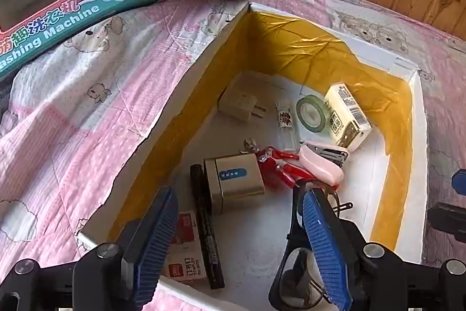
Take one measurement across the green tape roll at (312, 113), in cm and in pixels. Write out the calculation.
Actual span ≈ 5.2 cm
Edges: (311, 94), (311, 132)
Apparent span = 132 - 94 = 38 px
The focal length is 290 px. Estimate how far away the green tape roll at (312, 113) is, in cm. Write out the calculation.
Distance from the camera = focal length * actual span / apparent span = 290 * 5.2 / 38 = 39.7 cm
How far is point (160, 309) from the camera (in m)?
0.229
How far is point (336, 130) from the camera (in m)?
0.354
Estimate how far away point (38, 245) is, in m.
0.244
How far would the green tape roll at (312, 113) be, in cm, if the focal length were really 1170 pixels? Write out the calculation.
Distance from the camera = focal length * actual span / apparent span = 1170 * 5.2 / 38 = 160.1 cm
